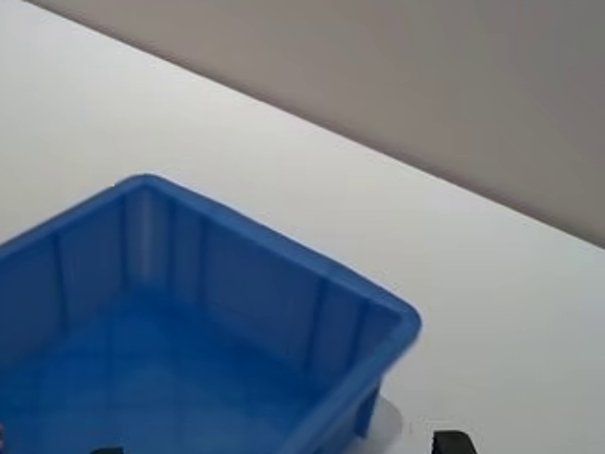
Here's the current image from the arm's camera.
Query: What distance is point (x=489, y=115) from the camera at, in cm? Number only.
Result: 55.2
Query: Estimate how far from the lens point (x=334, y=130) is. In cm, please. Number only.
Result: 63.4
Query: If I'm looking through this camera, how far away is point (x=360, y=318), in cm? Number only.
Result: 35.1
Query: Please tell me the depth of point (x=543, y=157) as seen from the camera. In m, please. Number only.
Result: 0.544
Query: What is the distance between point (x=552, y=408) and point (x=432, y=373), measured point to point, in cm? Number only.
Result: 6.6
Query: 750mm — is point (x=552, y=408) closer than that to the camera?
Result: Yes
